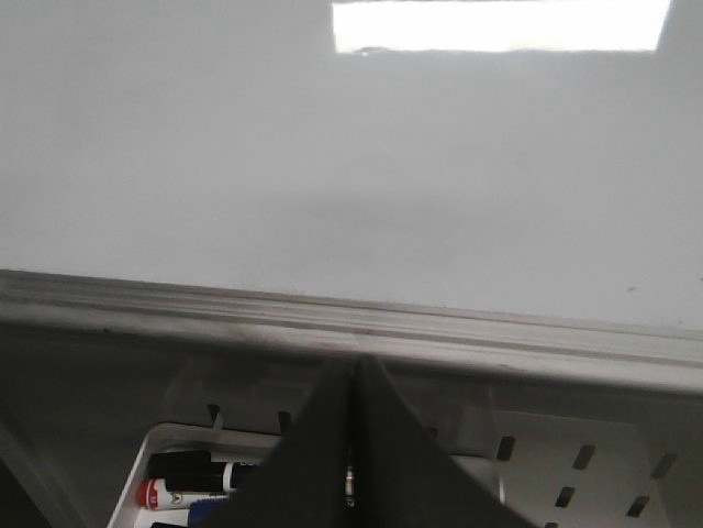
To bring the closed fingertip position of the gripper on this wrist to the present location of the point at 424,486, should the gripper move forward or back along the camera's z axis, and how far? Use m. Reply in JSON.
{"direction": "back", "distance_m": 0.048}

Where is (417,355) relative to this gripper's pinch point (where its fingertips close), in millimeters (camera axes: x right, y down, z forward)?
(20, 2, 60)

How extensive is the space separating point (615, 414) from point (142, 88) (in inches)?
8.21

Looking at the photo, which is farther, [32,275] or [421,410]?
[421,410]

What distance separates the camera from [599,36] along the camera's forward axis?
0.181 metres

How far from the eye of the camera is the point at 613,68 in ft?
0.586

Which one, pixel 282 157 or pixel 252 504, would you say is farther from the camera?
pixel 282 157

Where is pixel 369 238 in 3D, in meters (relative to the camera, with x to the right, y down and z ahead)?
(0.005, -0.005, 0.184)

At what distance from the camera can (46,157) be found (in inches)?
7.78

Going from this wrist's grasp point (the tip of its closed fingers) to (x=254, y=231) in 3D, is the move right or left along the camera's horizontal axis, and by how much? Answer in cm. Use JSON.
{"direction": "left", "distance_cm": 3.6}

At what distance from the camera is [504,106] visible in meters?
0.182

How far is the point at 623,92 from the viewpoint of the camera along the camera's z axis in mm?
178

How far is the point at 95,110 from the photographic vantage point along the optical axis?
7.77 inches

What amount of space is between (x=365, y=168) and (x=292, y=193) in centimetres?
2.7

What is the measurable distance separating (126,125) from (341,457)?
0.530ft

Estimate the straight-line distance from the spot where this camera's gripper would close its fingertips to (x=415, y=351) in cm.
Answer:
6.3

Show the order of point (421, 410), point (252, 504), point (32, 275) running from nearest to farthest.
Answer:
point (252, 504)
point (32, 275)
point (421, 410)

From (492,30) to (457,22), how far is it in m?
0.012

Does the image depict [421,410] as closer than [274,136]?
No

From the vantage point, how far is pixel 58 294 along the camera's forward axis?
0.190m

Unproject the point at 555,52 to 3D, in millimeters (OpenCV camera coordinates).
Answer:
(67, -67, 181)

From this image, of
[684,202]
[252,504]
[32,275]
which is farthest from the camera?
[32,275]

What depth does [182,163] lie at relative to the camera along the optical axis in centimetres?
19.2

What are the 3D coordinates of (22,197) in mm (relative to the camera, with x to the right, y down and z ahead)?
(-121, -20, 197)

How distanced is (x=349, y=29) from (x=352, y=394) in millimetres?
140

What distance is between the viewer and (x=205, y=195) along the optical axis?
0.191m
